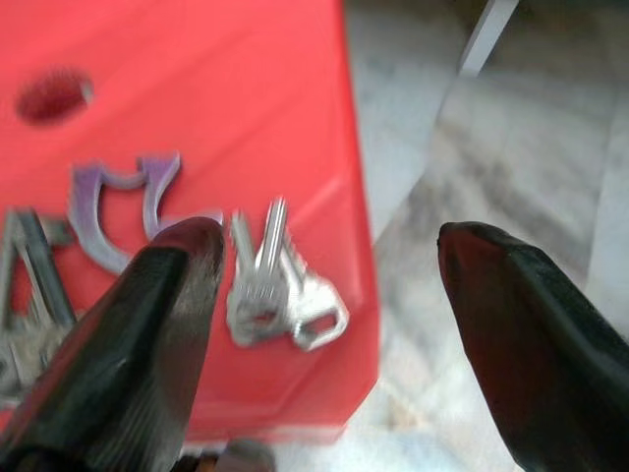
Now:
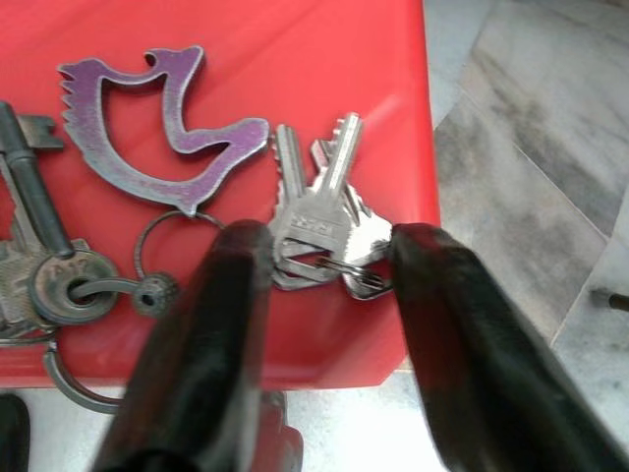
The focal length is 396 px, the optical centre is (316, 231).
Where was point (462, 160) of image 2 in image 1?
[437, 218]
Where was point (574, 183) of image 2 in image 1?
[545, 233]
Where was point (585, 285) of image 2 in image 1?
hidden
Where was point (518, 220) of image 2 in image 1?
hidden
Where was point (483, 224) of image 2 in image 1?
hidden
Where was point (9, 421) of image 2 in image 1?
out of view
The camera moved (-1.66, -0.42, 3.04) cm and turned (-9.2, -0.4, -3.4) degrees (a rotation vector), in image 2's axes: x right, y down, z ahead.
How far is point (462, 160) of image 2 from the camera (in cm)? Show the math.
Same point in image 1: (437, 218)
Lens distortion: small
Corrected for the turn = (437, 218) rotated by (9.2, 0.4, 3.4) degrees = (445, 161)
Shift in x = 445 - 462 = -17 px
Pixels from centre = 445 - 316 = 129 px
Depth = (focal length × move right - pixels from centre × move ahead) / shift = (396 × (-1.66) - 129 × 3.04) / (-17) = (-657.36 - 392.16) / (-17) = -1049.52 / (-17) = 61.7 cm
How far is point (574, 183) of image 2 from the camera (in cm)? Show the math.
Same point in image 1: (545, 233)
Lens distortion: small
Corrected for the turn = (545, 233) rotated by (9.2, 0.4, 3.4) degrees = (552, 183)
Shift in x = 552 - 574 = -22 px
Pixels from centre = 552 - 316 = 236 px
Depth = (focal length × move right - pixels from centre × move ahead) / shift = (396 × (-1.66) - 236 × 3.04) / (-22) = (-657.36 - 717.44) / (-22) = -1374.8 / (-22) = 62.5 cm
